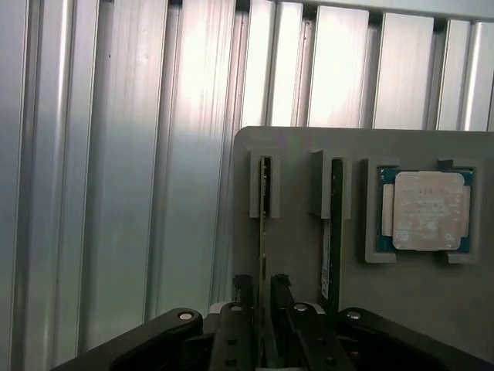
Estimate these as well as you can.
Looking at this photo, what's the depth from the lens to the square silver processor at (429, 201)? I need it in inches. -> 6.4
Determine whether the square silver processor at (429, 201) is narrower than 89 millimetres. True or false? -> True.
